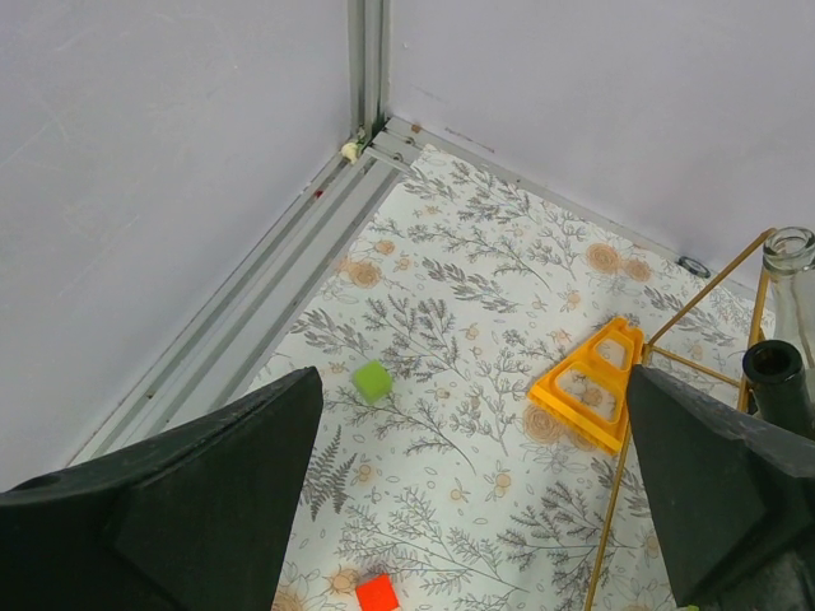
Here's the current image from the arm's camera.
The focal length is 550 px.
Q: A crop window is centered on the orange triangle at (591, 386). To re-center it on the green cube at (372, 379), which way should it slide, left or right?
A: Left
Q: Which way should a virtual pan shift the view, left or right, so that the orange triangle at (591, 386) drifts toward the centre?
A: Right
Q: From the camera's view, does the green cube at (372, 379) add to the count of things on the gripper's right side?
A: No
